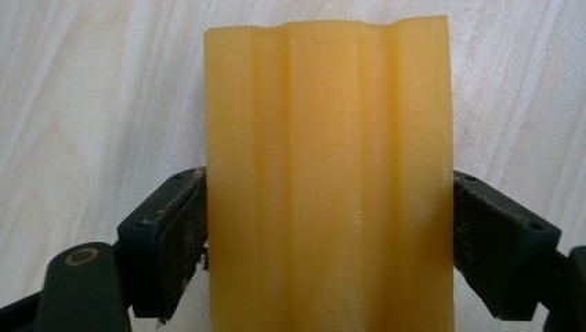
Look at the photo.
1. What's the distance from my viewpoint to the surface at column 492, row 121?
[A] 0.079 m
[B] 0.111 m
[B]
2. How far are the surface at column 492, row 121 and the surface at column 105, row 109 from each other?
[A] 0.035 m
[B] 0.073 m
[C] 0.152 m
[C]
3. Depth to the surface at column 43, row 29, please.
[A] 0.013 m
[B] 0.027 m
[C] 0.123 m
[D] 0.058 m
[C]
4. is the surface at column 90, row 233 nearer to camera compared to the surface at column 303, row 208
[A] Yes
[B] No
[B]
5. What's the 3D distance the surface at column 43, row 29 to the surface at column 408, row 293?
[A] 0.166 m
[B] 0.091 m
[A]
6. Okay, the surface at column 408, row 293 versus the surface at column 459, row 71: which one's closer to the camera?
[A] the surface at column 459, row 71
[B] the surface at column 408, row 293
[B]
